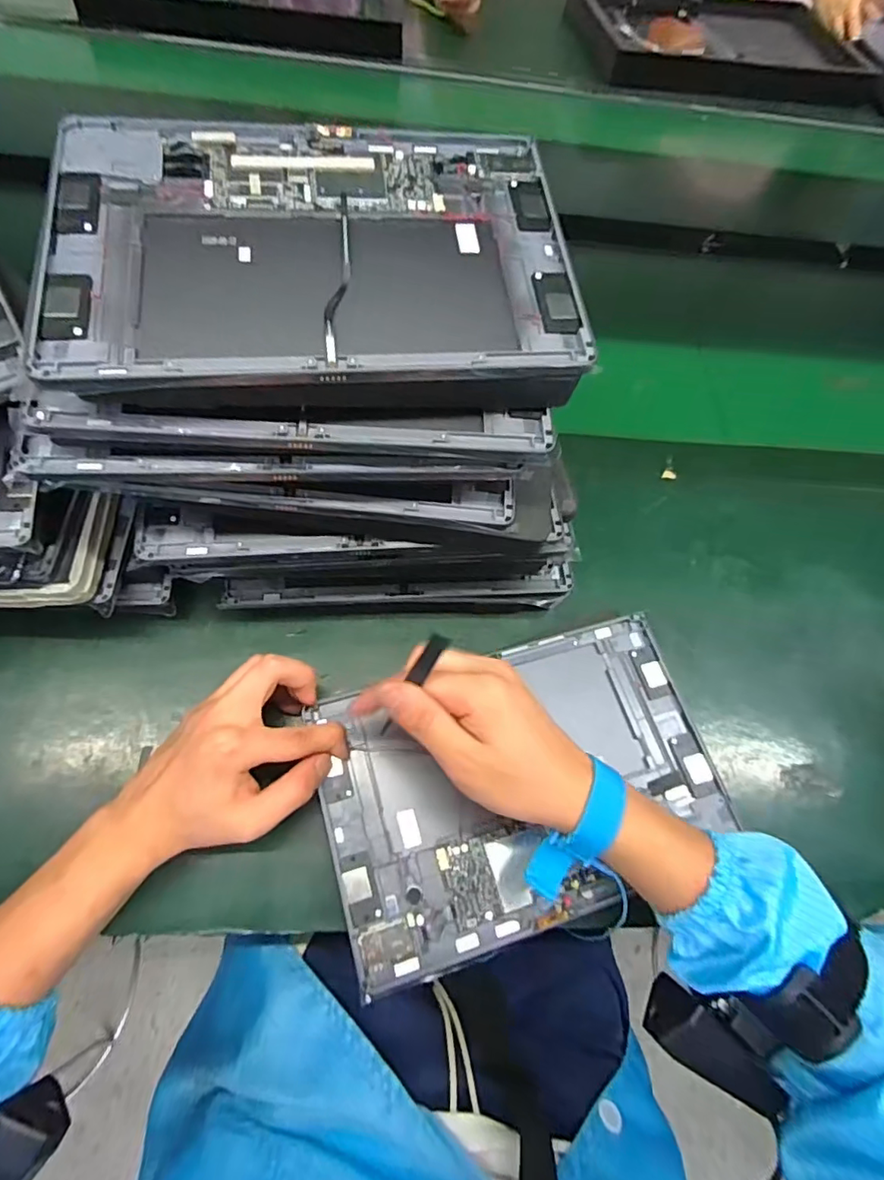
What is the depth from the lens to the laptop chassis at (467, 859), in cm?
35.3
